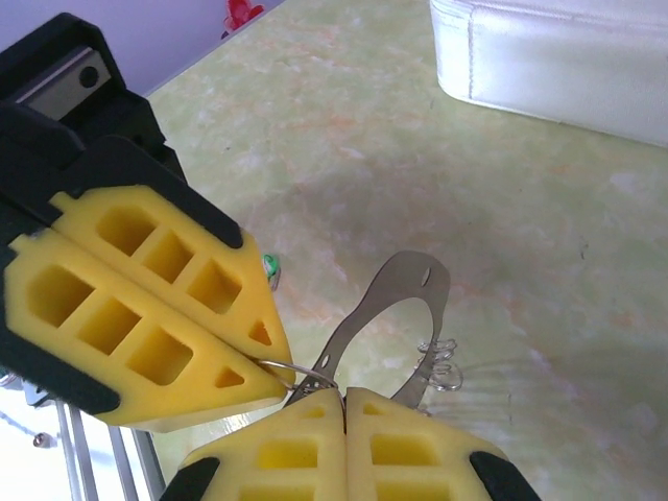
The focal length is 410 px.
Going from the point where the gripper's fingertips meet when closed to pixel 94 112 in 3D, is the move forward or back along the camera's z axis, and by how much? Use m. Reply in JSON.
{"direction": "forward", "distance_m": 0.025}

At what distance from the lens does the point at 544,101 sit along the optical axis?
31.9 centimetres

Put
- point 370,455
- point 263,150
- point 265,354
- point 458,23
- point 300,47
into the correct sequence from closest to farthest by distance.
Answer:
1. point 370,455
2. point 265,354
3. point 458,23
4. point 263,150
5. point 300,47

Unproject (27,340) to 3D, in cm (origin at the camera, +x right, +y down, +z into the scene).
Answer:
(-5.9, 1.7, 7.7)

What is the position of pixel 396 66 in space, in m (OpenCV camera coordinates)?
(0.062, -0.193, 0.423)

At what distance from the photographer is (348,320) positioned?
1.002 ft

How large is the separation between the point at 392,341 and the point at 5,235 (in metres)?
0.24

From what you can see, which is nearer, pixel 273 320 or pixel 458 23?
pixel 273 320

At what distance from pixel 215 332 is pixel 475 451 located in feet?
0.19

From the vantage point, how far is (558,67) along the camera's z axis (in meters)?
0.29

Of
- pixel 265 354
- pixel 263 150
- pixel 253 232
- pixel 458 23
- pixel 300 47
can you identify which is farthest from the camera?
pixel 300 47

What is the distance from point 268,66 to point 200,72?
0.10 meters

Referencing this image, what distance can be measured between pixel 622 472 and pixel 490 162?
22.8 cm

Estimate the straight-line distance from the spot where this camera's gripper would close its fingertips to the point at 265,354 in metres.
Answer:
0.02

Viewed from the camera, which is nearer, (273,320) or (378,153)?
(273,320)

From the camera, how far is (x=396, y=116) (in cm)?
39.0

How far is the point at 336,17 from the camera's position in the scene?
1.626 feet

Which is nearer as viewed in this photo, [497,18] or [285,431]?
[285,431]

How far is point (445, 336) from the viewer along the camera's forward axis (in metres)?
0.28

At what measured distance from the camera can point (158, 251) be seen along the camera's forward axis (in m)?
0.09

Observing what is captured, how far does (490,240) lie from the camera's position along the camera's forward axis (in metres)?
0.30

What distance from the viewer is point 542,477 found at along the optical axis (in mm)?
228

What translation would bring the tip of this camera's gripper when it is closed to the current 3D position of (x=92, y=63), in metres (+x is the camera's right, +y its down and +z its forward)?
(-0.069, -0.088, 0.017)

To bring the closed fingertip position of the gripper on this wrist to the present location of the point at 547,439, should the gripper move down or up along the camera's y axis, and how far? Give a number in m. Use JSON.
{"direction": "down", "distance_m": 0.074}

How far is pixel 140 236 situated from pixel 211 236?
0.02m

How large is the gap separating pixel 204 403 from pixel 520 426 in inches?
8.69

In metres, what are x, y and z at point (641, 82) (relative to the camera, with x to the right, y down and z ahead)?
(0.201, -0.111, 0.265)
